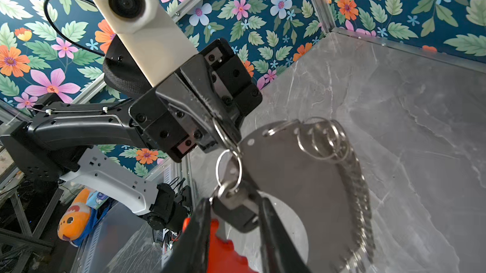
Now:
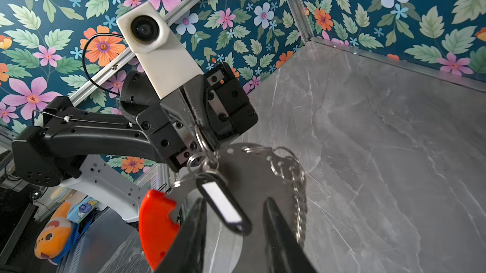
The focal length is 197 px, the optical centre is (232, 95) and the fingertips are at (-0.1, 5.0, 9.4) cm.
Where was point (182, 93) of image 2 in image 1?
[181, 78]
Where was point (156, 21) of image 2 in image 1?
out of view
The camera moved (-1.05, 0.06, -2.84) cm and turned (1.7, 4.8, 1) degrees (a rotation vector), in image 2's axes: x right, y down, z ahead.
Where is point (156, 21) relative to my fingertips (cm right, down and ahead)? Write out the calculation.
Match in image 1: out of view, so can't triangulate
Depth ≈ 16.4 cm
Right of the camera ≈ -6.4 cm
Down from the camera ≈ -5.9 cm
Offset = (right, down, depth) - fingertips = (-6.4, -5.9, 16.4) - (-0.1, 5.0, 9.4) = (-6.3, -10.9, 7.0) cm
Between the fingers? no
